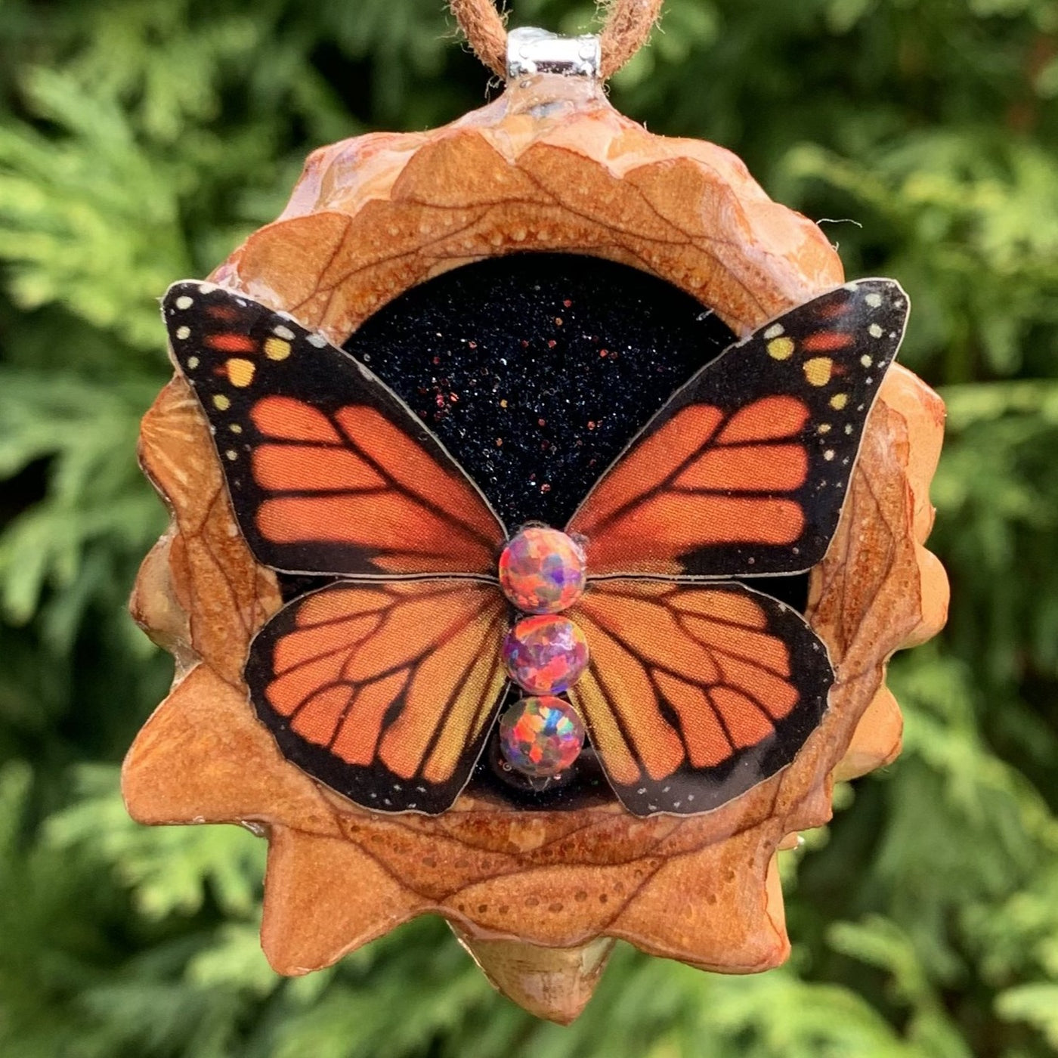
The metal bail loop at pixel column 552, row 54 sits 0.094 m from the camera.
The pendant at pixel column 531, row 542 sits 0.087 m from the camera.
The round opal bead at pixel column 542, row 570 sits 0.087 m from the camera.
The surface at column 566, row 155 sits 0.088 m from the camera.
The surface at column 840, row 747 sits 0.093 m from the camera.
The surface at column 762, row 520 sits 0.088 m from the camera.
